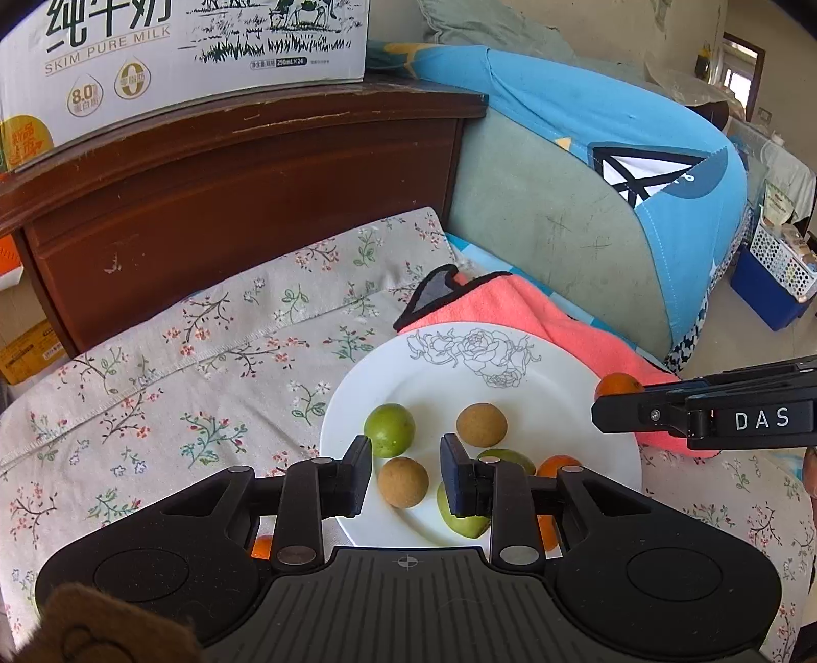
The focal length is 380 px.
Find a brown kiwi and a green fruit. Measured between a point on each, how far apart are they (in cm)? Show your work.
Brown kiwi: pixel (403, 482), depth ≈ 18.7 cm
Green fruit: pixel (389, 430), depth ≈ 20.4 cm
Difference in the image plane ≈ 2.5 cm
Depth difference = 20.4 - 18.7 = 1.7 cm
Total distance = √(difference in the image plane² + depth difference²) = √(2.5² + 1.7²) = 3.0 cm
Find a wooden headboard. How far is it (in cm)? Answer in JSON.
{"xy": [230, 178], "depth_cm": 25.0}
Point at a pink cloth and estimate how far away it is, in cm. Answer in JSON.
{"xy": [510, 305], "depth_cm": 30.1}
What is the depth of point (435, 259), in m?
0.400
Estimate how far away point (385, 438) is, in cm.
20.2
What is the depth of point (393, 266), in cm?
37.0
